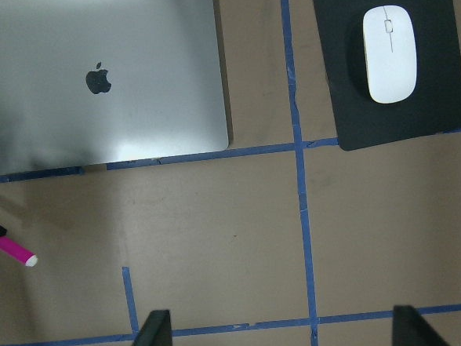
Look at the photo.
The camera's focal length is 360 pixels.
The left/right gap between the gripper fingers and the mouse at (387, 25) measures 5.6 inches to the right.
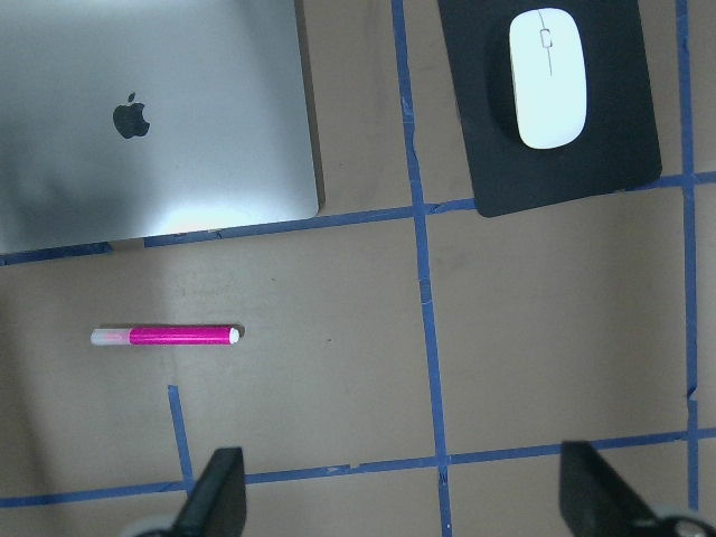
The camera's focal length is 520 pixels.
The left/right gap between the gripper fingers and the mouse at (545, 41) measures 5.4 inches to the right.
